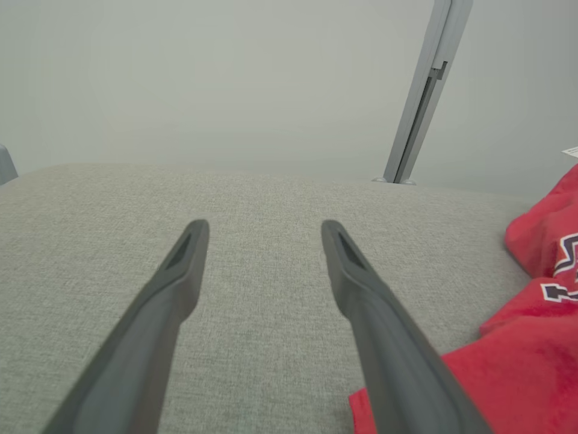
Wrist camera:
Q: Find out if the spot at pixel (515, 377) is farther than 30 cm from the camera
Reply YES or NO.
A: NO
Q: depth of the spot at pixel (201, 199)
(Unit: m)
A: 0.323 m
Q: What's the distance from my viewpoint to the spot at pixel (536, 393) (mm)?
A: 143 mm
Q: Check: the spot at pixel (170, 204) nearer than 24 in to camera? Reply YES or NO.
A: YES
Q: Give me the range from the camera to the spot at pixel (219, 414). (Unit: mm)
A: 151 mm
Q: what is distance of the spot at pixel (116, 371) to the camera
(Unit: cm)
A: 5.4 cm
